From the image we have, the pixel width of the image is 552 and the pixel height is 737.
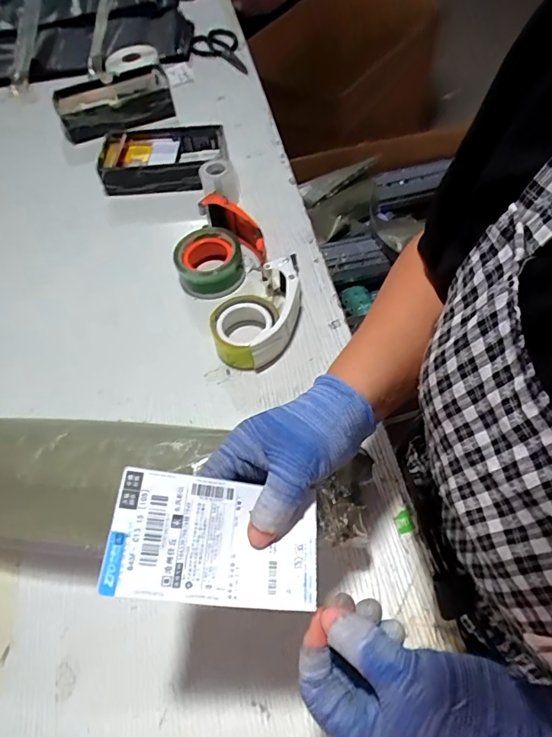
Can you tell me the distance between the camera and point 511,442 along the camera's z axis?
9.21 inches

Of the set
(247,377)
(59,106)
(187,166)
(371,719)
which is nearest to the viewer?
(371,719)

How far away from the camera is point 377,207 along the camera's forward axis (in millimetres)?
1217

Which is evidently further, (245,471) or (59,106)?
(59,106)

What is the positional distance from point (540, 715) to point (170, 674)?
31.6 cm

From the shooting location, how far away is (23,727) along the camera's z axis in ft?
1.367

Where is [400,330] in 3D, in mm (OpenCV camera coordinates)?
(95, -29, 357)

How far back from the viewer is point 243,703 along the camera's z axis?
0.415 metres

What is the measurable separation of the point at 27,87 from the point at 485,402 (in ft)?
3.930

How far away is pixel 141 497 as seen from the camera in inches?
11.88

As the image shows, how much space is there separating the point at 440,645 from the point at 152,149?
83.5 cm

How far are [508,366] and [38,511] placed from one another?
415 millimetres

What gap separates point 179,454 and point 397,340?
0.237 m

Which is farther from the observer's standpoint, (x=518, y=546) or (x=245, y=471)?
(x=245, y=471)

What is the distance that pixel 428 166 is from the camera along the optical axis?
4.030 ft

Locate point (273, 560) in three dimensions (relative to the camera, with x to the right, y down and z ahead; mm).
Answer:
(-2, 123, 301)

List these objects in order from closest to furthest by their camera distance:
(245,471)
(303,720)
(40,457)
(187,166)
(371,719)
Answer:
1. (371,719)
2. (245,471)
3. (303,720)
4. (40,457)
5. (187,166)

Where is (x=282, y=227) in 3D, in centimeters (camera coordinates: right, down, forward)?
(1.0, -22.0, 73.1)

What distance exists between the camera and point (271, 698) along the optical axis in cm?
41.5

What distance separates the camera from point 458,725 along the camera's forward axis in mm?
236

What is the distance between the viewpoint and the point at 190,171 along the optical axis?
755 mm

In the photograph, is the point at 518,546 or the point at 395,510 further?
the point at 395,510

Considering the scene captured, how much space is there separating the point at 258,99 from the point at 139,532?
95.2 centimetres
